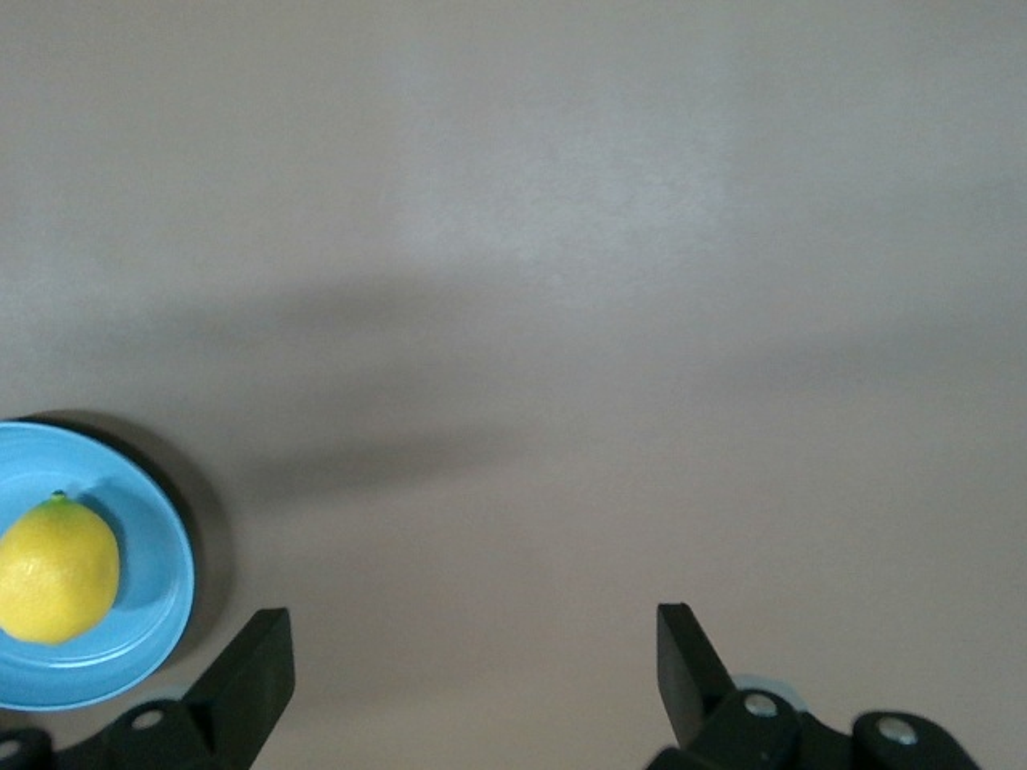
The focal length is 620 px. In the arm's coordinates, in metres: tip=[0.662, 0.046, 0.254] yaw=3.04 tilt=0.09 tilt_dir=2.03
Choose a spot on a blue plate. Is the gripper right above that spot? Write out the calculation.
Blue plate: pixel (81, 672)
Where the gripper would land: (479, 404)
Offset right in the picture ≈ -0.277 m
Offset up in the picture ≈ -0.180 m
Picture right, in the arm's axes = (cos(yaw), sin(yaw)) = (cos(3.04), sin(3.04)) = (-0.995, 0.101)
Picture up, in the arm's axes = (-sin(yaw), cos(yaw)) = (-0.101, -0.995)
Move = offset right × picture right + offset up × picture up = -0.277 × (-0.995, 0.101) + (-0.180) × (-0.101, -0.995) = (0.294, 0.151) m
Goal = tip + move = (0.662, 0.046) + (0.294, 0.151) = (0.956, 0.197) m
Length of the move = √(0.294² + 0.151²) = 0.331 m
Lined up (within 0.02 m)? 0.331 ≥ 0.02, so no
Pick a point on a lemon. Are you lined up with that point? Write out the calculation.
Lemon: pixel (58, 552)
Where the gripper would land: (479, 404)
Offset right in the picture ≈ -0.250 m
Offset up in the picture ≈ -0.073 m
Picture right, in the arm's axes = (cos(yaw), sin(yaw)) = (cos(3.04), sin(3.04)) = (-0.995, 0.101)
Picture up, in the arm's axes = (-sin(yaw), cos(yaw)) = (-0.101, -0.995)
Move = offset right × picture right + offset up × picture up = -0.250 × (-0.995, 0.101) + (-0.073) × (-0.101, -0.995) = (0.256, 0.047) m
Goal = tip + move = (0.662, 0.046) + (0.256, 0.047) = (0.918, 0.093) m
Length of the move = √(0.256² + 0.047²) = 0.260 m
Lined up (within 0.02 m)? 0.260 ≥ 0.02, so no
